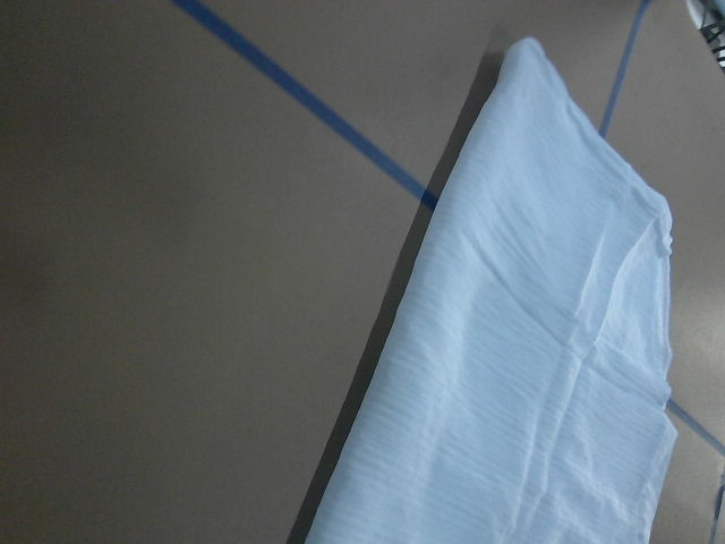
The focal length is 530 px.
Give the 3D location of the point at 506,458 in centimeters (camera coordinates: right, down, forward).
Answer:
(10.2, 13.0, 37.5)

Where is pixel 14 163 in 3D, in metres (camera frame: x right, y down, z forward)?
(-0.142, -0.045, 0.213)

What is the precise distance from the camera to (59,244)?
8.75 inches

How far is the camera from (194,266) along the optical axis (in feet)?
0.836

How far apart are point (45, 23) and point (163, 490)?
0.212 metres

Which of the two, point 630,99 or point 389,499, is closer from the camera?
point 389,499

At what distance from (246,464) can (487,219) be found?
223mm

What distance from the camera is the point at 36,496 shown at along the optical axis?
0.215 m

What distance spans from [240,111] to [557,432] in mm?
332

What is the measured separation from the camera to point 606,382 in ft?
1.496

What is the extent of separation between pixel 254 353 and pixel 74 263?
3.68 inches

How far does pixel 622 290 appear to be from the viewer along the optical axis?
0.473 metres

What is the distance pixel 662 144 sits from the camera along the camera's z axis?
52.7 centimetres

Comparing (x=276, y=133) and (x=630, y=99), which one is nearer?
(x=276, y=133)

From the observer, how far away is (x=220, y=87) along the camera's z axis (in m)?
0.265

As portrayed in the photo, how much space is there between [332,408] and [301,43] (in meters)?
0.205

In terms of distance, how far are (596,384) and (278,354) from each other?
29.9 cm

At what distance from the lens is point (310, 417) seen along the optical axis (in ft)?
0.950

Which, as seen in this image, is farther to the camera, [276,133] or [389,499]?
[389,499]

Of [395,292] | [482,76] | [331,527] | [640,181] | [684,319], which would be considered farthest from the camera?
[684,319]

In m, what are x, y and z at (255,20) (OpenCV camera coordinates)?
(-0.057, -0.134, 0.277)

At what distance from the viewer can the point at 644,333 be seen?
496 mm

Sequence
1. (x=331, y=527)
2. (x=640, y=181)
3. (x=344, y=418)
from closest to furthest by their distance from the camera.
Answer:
(x=331, y=527)
(x=344, y=418)
(x=640, y=181)
